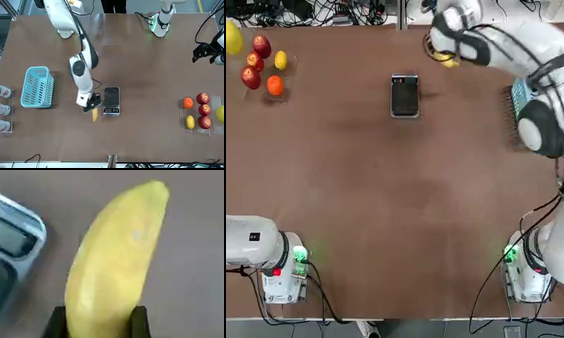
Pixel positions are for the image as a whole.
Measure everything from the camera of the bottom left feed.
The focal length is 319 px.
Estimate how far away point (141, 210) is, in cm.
15.5
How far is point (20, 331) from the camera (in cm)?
33.2
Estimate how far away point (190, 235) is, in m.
0.352
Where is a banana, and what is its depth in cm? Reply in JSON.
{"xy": [111, 273], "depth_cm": 13.7}
